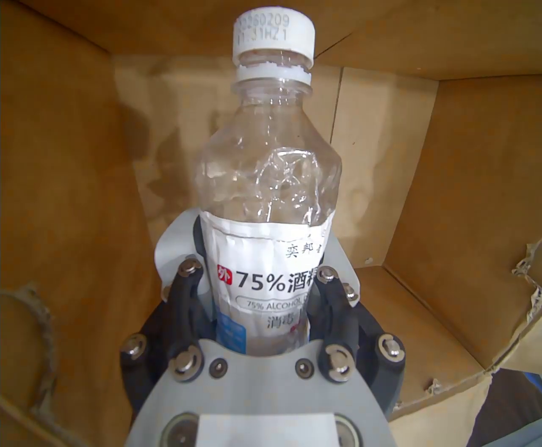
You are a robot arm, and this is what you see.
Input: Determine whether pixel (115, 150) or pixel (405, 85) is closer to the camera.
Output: pixel (115, 150)
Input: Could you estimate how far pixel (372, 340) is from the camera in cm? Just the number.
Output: 7.0
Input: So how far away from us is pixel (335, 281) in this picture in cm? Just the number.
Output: 9.2
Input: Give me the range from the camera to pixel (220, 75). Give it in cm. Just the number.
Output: 15.3
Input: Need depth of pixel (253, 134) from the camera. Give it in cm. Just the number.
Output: 7.3
